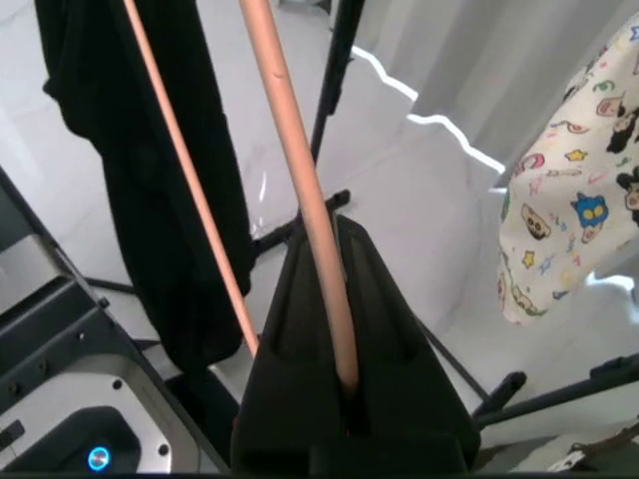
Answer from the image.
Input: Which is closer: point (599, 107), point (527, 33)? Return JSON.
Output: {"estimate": "point (599, 107)"}
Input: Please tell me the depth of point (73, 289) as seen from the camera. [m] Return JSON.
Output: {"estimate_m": 0.34}
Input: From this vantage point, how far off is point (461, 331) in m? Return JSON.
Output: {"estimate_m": 1.24}
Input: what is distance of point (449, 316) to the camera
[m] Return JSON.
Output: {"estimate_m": 1.26}
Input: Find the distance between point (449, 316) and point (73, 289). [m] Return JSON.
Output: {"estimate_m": 1.09}
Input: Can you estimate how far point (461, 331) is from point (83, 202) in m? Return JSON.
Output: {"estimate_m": 1.15}
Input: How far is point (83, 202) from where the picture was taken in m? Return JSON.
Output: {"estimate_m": 1.21}
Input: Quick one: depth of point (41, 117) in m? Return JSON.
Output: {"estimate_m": 1.34}
